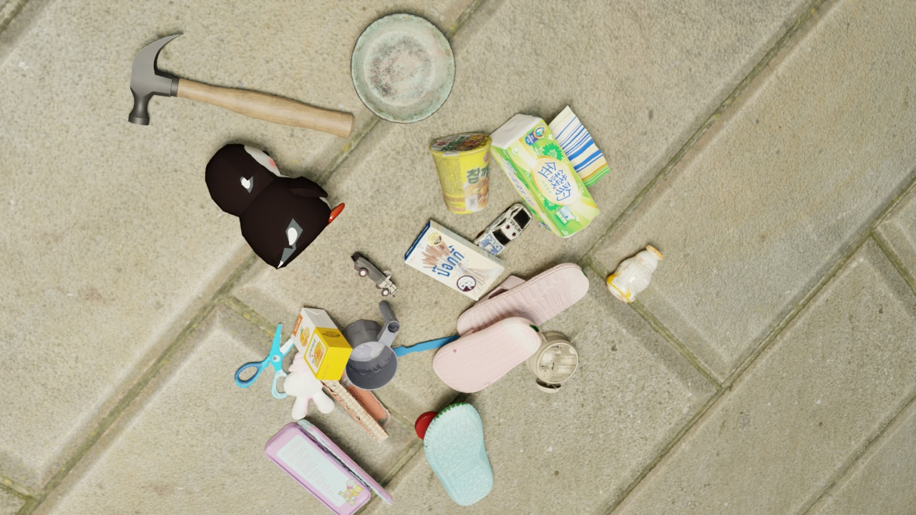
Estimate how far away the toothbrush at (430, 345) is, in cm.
114.5
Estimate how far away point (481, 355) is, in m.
1.079
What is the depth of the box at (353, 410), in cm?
109.6
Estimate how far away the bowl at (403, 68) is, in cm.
98.6
